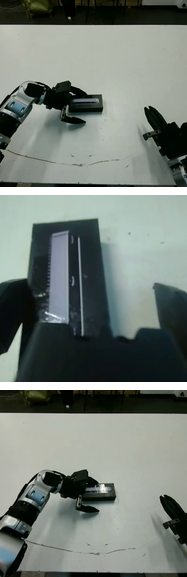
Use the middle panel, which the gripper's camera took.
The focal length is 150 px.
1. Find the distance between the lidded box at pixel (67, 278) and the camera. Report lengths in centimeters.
10.6 centimeters.
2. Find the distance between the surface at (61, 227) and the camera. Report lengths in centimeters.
12.8 centimeters.
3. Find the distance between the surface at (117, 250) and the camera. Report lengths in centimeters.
14.1 centimeters.
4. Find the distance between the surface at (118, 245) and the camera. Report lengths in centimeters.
14.4 centimeters.
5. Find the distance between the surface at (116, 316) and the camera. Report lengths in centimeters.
11.5 centimeters.
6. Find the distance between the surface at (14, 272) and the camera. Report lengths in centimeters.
13.8 centimeters.
